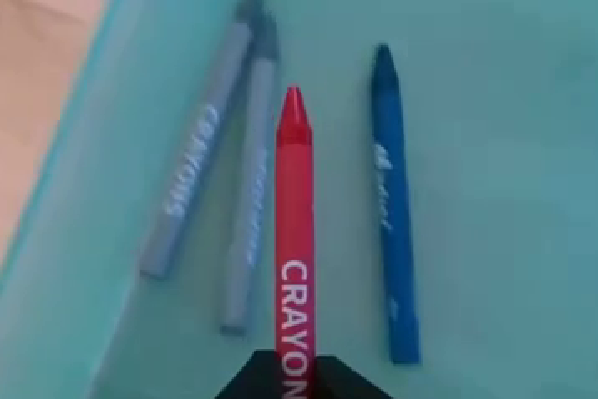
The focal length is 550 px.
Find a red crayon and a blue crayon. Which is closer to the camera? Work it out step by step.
Red crayon: at (291, 237), depth ≈ 10.2 cm
Blue crayon: at (391, 204), depth ≈ 15.2 cm
Depths: 10.2 < 15.2
Closer to the camera: red crayon
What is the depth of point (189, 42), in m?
0.161
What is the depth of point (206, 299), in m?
0.160
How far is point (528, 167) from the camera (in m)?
0.154
